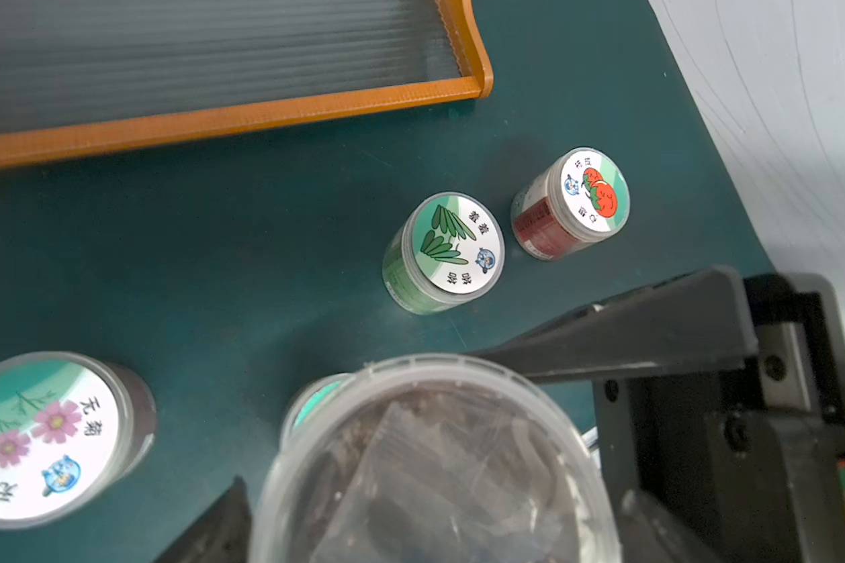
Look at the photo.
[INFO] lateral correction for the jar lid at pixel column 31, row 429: left
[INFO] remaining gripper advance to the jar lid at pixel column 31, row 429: 11 centimeters
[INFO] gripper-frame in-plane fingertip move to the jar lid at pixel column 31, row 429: 22 centimeters left and 10 centimeters down
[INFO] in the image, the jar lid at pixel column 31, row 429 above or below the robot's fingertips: above
